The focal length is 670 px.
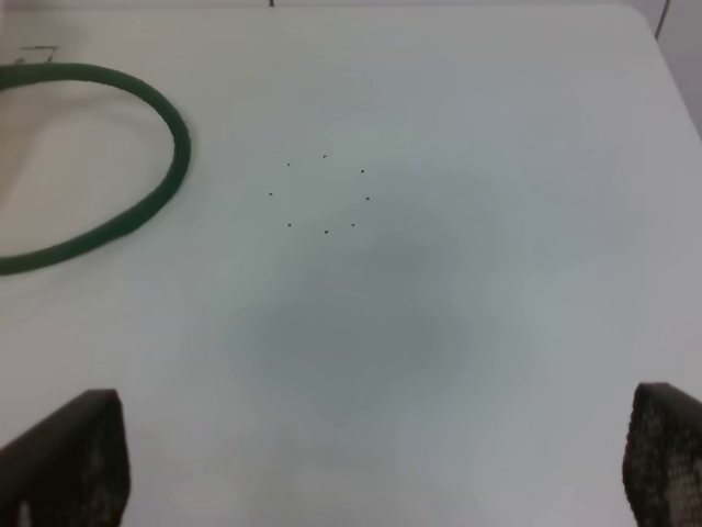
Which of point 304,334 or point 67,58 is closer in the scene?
point 304,334

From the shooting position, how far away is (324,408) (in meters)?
0.398

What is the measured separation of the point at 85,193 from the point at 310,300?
0.684 feet

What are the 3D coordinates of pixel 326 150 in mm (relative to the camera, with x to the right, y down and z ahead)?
(-23, -95, 558)

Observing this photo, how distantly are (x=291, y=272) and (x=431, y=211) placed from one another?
0.396ft

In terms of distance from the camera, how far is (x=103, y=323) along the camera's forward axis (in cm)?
44.2

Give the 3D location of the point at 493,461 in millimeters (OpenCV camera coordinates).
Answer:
(78, 110, 377)

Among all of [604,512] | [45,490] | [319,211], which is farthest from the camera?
[319,211]

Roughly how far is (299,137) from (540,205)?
0.676 feet

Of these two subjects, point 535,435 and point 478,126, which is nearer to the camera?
point 535,435

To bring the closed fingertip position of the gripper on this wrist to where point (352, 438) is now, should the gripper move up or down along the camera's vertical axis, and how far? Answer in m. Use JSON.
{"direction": "down", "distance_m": 0.070}

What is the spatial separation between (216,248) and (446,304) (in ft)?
0.559

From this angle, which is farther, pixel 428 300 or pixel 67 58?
pixel 67 58

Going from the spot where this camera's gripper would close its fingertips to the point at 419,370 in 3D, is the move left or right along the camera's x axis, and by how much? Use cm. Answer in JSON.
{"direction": "right", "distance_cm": 3.9}

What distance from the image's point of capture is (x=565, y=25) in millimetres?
685

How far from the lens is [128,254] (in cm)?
48.2

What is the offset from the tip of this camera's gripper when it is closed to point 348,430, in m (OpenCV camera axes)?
(-0.006, 0.067, 0.269)

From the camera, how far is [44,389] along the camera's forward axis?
409mm

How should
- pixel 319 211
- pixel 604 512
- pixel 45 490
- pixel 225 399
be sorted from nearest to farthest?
pixel 45 490
pixel 604 512
pixel 225 399
pixel 319 211

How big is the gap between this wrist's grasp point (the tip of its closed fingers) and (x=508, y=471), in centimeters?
28.0

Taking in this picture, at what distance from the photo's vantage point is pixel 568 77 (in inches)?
24.65

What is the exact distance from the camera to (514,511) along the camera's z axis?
0.359 metres

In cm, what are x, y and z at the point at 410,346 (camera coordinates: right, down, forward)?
(3.7, 5.3, 42.8)

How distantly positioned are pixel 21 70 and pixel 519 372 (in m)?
0.512

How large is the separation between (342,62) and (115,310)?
332 millimetres

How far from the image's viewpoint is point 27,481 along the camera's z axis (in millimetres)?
94

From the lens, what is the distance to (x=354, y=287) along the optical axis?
0.461 metres
